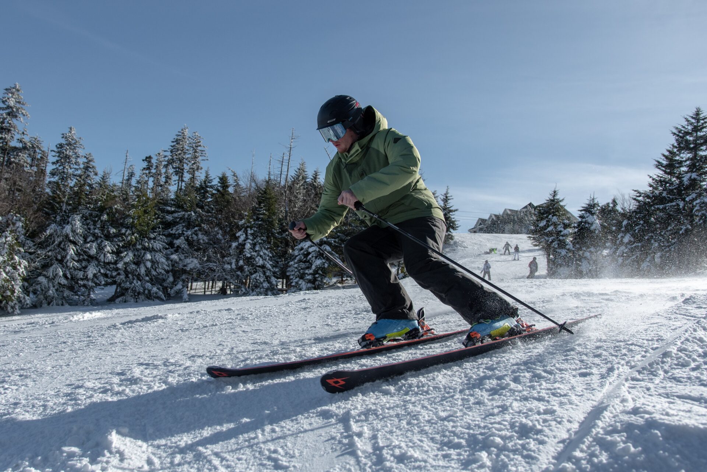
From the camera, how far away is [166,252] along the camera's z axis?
3256cm

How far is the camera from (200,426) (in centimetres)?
160

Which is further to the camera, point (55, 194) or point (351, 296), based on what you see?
point (55, 194)

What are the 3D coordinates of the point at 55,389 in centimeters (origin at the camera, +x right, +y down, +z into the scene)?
(-164, 85, 215)

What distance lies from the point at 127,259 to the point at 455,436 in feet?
109

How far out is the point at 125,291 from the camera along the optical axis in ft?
97.5

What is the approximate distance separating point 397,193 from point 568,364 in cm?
160

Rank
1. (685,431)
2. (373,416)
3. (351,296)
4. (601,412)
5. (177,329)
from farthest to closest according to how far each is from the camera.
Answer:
(351,296)
(177,329)
(373,416)
(601,412)
(685,431)

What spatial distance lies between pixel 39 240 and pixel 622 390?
3628cm

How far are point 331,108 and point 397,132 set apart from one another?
53cm

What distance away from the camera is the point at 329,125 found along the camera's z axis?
2.93 meters

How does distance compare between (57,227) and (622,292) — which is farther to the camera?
(57,227)

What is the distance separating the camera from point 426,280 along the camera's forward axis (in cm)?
257

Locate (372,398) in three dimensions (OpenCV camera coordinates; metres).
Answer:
(0.08, 0.72, 1.72)

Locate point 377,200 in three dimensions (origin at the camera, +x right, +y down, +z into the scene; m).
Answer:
(0.18, -0.27, 2.98)

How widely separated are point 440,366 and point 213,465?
3.90 feet

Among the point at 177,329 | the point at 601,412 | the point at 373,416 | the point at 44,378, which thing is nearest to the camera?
the point at 601,412

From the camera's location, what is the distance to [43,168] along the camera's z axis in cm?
4806

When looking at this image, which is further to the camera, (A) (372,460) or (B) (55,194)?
(B) (55,194)

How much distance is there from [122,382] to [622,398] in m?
2.39

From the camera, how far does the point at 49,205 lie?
29938mm

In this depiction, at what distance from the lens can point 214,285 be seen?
40.2m

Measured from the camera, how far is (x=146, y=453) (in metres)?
1.40
